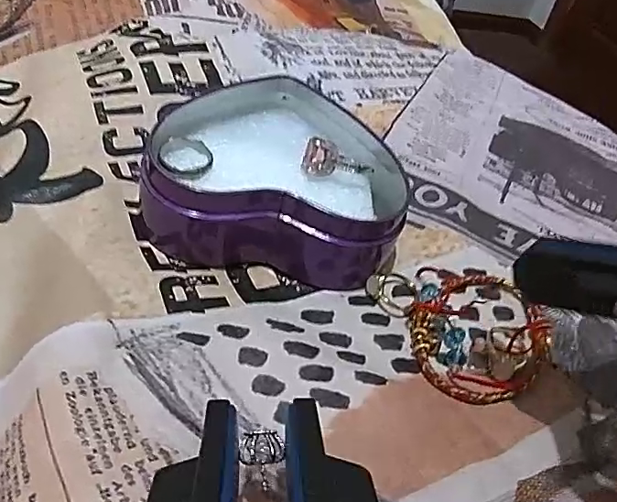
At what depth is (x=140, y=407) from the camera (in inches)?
5.88

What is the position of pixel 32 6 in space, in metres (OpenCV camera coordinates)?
(-0.244, -0.224, 0.429)

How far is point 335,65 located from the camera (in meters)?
0.32

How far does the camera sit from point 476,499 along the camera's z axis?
0.15 metres

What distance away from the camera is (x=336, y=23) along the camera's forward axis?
604 mm

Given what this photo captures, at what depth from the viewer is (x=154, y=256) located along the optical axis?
198 millimetres

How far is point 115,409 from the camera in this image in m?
0.15

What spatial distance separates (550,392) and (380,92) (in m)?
0.20

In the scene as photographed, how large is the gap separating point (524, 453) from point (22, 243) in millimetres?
189

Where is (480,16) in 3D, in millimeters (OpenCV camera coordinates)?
(674, -905, 1978)

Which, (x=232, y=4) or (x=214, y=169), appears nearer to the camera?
(x=214, y=169)

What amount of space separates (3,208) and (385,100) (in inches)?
8.42

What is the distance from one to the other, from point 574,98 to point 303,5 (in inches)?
67.40

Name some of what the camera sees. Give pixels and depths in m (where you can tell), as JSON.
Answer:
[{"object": "small ring", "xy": [262, 446]}, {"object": "tin", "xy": [265, 235], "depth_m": 0.199}]

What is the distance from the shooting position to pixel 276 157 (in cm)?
22.3

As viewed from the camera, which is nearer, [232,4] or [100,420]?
[100,420]

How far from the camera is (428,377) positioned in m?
0.19
